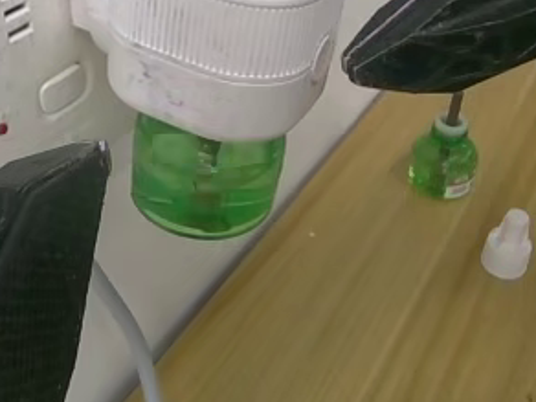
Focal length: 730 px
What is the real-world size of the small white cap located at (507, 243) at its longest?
The real-world length of the small white cap located at (507, 243) comes to approximately 4.0 centimetres.
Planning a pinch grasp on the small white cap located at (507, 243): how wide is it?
The breadth of the small white cap located at (507, 243) is about 2.8 centimetres.
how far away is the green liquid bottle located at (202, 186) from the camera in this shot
The distance between the camera and the green liquid bottle located at (202, 186) comes out to 18.7 centimetres.
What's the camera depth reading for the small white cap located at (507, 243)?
The small white cap located at (507, 243) lies at roughly 42.6 centimetres from the camera.
